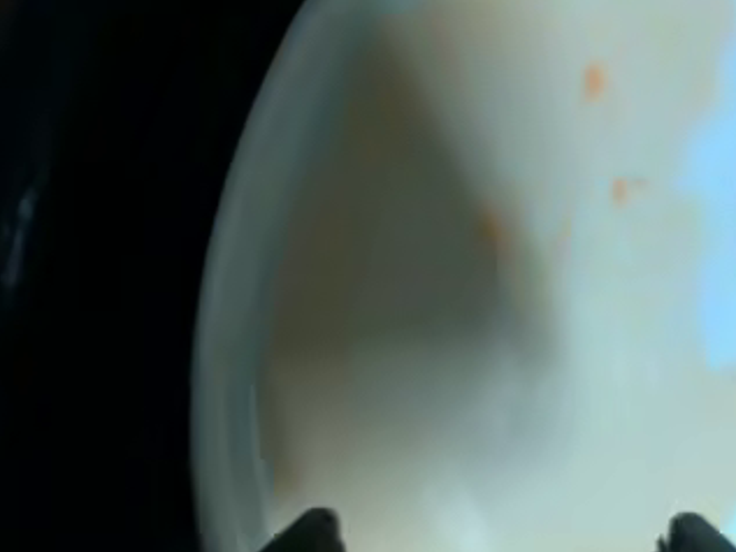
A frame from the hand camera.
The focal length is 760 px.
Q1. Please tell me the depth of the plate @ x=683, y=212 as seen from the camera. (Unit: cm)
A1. Approx. 13.3 cm.

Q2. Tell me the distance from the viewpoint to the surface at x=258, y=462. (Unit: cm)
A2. Approx. 11.4 cm.

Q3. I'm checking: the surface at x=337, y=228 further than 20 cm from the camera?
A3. No.

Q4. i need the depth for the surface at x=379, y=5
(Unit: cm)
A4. Approx. 10.8 cm.

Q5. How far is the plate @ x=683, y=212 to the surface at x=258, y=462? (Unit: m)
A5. Approx. 0.085 m.

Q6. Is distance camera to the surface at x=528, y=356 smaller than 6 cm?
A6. No.

